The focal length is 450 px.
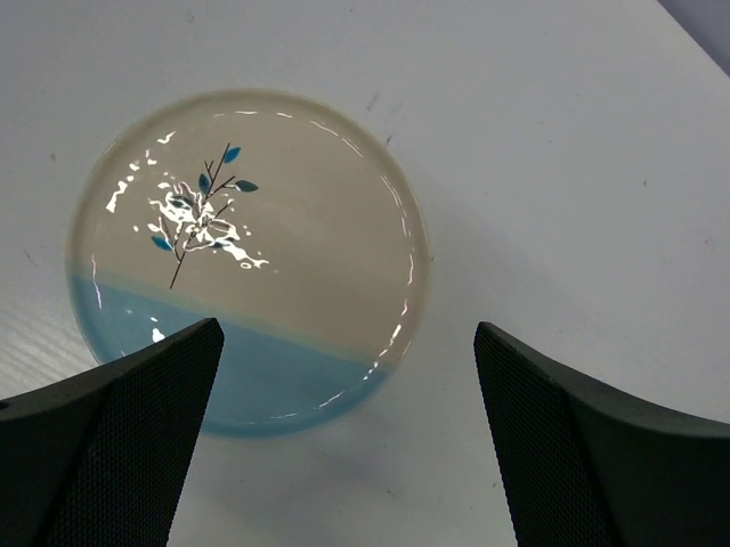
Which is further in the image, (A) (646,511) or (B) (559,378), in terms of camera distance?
(B) (559,378)

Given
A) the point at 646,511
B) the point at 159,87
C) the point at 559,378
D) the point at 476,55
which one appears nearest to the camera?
the point at 646,511

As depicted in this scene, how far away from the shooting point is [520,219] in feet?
1.067

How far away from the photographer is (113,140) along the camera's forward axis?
0.826 ft

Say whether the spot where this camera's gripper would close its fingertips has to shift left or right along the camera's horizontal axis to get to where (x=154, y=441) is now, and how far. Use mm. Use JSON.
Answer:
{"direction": "left", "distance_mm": 43}

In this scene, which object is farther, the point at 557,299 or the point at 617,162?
the point at 617,162

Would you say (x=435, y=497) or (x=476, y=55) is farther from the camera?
(x=476, y=55)

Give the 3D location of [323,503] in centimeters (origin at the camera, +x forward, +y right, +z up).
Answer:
(27.5, -2.5, -14.0)

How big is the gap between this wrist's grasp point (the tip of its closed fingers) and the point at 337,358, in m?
0.135

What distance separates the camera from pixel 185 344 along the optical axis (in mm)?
121

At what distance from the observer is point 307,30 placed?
11.34 inches

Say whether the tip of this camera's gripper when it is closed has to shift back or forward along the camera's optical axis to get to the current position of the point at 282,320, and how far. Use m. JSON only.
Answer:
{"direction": "forward", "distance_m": 0.122}

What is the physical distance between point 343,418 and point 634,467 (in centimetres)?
23.3

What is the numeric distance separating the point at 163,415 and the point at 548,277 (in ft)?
0.952

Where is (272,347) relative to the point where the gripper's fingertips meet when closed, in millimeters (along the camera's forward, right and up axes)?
(120, -49, -25)

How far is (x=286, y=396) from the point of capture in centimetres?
27.0

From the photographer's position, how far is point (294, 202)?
27.7cm

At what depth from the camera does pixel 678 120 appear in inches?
14.73

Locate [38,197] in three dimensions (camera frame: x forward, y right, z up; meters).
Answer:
(0.240, -0.177, 0.043)

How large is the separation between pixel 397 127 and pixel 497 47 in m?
0.106

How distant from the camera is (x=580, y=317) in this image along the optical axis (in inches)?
13.18

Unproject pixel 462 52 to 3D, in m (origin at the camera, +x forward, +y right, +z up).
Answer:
(0.319, 0.071, 0.161)

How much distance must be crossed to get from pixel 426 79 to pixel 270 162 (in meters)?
0.126

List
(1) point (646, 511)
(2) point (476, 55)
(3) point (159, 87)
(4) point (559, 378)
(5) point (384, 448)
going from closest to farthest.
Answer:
(1) point (646, 511), (4) point (559, 378), (3) point (159, 87), (5) point (384, 448), (2) point (476, 55)

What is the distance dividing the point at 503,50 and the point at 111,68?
26.5 centimetres

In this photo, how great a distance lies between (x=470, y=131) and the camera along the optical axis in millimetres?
318

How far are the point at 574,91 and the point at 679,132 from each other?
109 mm
